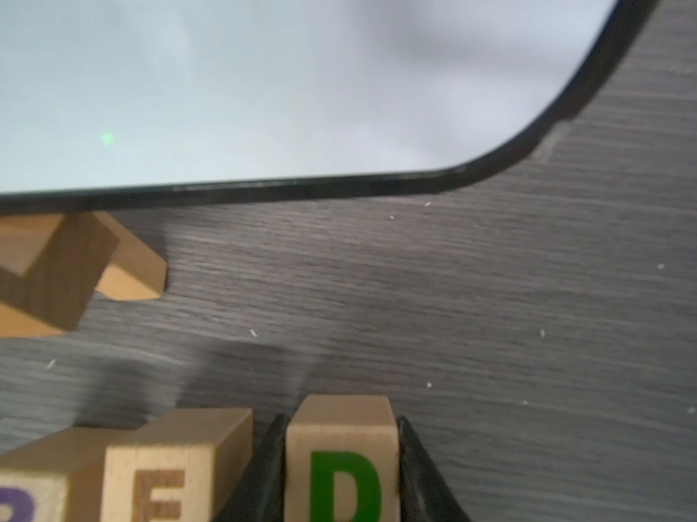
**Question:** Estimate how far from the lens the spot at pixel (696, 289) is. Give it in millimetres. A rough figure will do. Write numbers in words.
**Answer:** One hundred two millimetres

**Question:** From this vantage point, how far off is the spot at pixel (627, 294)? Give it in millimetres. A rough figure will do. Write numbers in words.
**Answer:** One hundred three millimetres

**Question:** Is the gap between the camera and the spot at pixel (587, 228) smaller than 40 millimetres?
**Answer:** No

